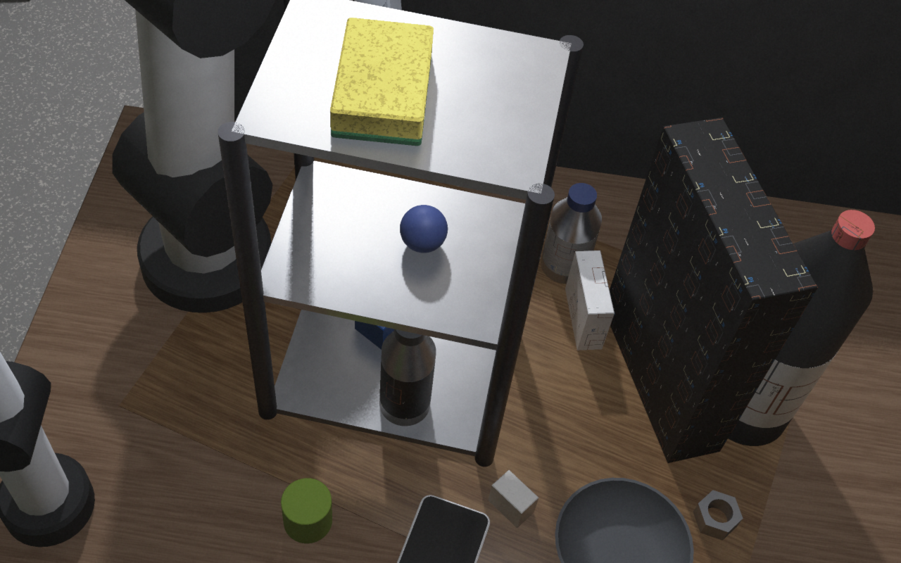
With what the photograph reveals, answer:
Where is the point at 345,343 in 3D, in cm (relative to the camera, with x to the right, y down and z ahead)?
(-11.1, 6.6, 114.2)

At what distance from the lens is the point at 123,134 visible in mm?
1062

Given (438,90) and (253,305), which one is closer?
(438,90)

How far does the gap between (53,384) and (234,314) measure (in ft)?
0.643

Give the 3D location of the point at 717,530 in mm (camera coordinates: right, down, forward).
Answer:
(257, 240, 1041)

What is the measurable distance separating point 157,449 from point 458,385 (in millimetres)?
308

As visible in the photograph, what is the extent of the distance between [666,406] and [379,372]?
294mm

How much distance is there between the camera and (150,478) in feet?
3.441

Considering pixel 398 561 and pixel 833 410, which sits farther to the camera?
pixel 833 410

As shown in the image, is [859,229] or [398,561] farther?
[398,561]

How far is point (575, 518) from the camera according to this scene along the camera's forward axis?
40.97 inches

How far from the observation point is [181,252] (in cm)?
112.5

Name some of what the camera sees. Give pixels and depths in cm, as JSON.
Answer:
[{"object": "cylinder", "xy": [307, 510], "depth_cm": 99.3}, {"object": "box", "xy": [589, 300], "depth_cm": 112.2}]

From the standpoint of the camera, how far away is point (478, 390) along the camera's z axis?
1.121 meters

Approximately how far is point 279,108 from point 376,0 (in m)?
0.427

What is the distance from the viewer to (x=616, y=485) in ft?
3.449

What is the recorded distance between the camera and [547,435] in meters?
1.106

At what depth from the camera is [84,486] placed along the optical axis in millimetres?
1002
